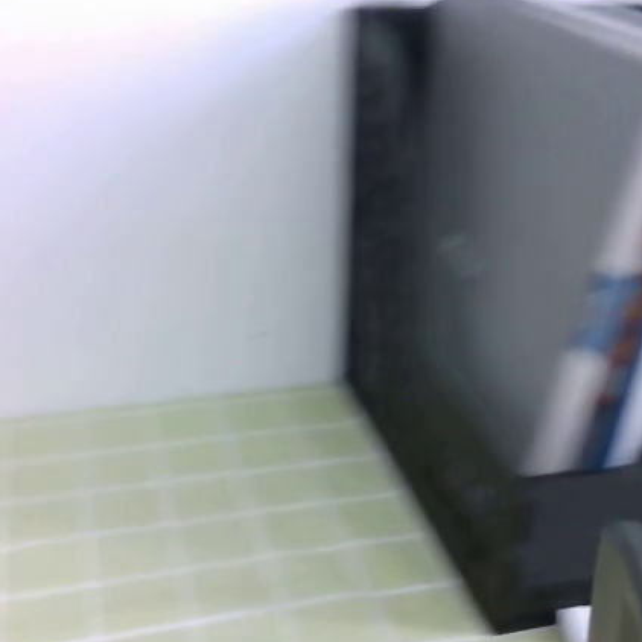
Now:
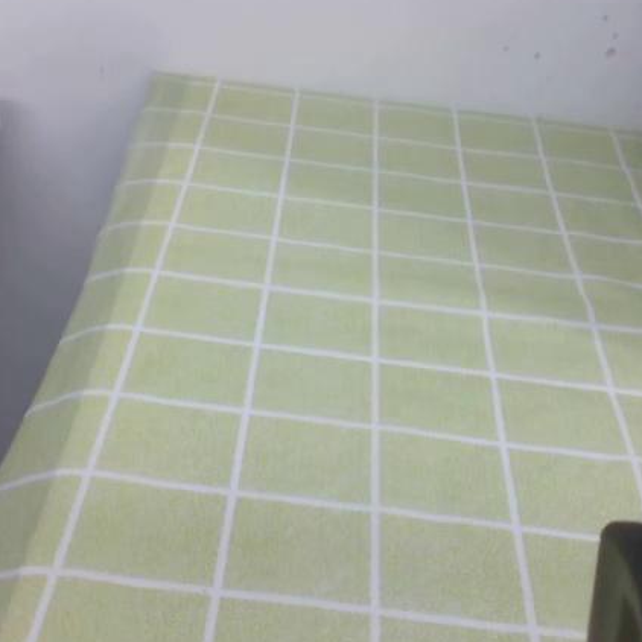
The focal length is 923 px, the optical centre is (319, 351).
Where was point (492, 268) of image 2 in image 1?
[197, 569]
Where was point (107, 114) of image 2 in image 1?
out of view
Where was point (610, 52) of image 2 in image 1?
[264, 334]
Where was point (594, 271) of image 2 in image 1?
[281, 546]
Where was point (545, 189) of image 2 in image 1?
[234, 469]
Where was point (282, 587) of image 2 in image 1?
out of view
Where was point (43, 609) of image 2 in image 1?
out of view
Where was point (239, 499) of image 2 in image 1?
out of view
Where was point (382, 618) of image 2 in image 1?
out of view
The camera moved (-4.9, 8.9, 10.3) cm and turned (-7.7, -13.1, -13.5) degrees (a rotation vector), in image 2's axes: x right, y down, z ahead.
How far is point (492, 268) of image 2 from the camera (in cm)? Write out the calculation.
Match in image 1: (197, 569)
Lens distortion: small
Corrected for the turn = (197, 569) rotated by (7.7, 13.1, 13.5) degrees = (376, 432)
Shift in y = 432 - 268 = 164 px
Pixels from centre = 432 - 351 = 81 px
Depth = (focal length × move down - pixels from centre × move ahead) / shift = (923 × 8.9 - 81 × 10.3) / 164 = (8214.7 - 834.3) / 164 = 7380.4 / 164 = 45.0 cm
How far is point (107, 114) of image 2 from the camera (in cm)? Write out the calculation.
Match in image 1: out of view, so can't triangulate
Depth by eye ≈ 60.7 cm
